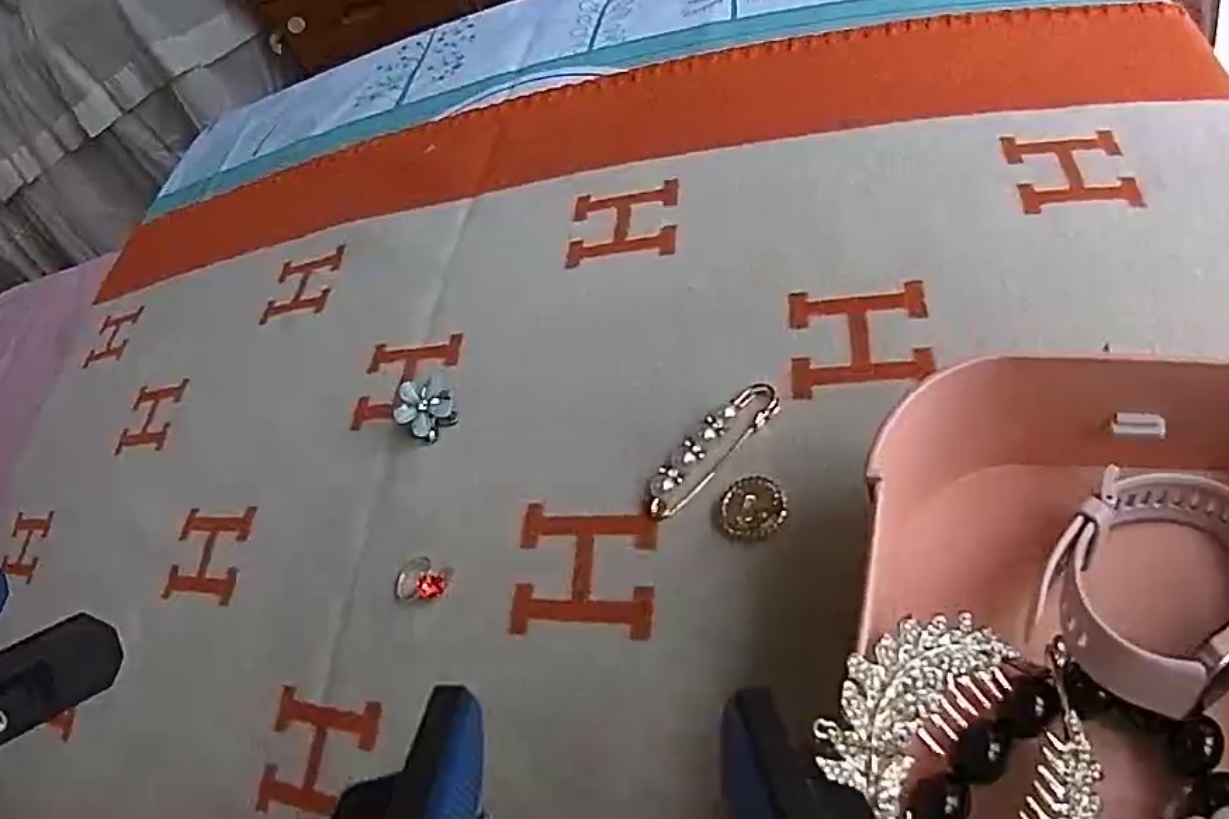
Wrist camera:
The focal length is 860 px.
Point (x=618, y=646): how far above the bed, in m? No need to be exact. 0.00
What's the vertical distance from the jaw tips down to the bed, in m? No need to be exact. 0.09
